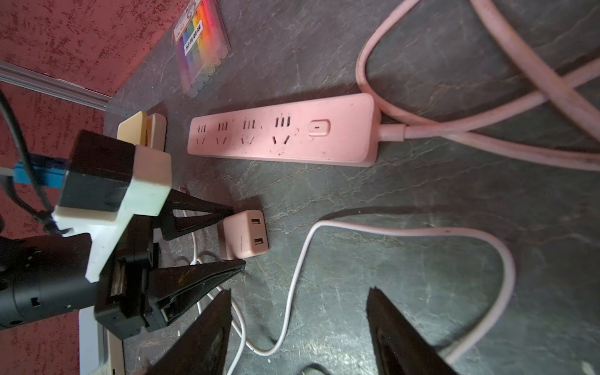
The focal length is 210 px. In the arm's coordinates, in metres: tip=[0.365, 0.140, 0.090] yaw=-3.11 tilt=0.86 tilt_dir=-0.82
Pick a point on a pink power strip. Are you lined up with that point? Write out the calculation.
Pink power strip: pixel (282, 130)
Where the gripper would land, going straight down: (361, 270)
Gap right in the image ≈ -0.052 m
Gap up in the image ≈ 0.104 m
Image right, in the arm's axes = (cos(yaw), sin(yaw)) = (cos(-3.11), sin(-3.11)) = (-1.000, -0.032)
Image up, in the arm's axes = (-sin(yaw), cos(yaw)) = (0.032, -1.000)
Move = gap right × image right + gap up × image up = -0.052 × (-1.000, -0.032) + 0.104 × (0.032, -1.000) = (0.055, -0.102) m
Target = tip + move = (0.365, 0.140) + (0.055, -0.102) = (0.420, 0.038) m
Distance to move = √(0.055² + (-0.102)²) = 0.116 m
Lined up (within 0.02 m)? 0.116 ≥ 0.02, so no
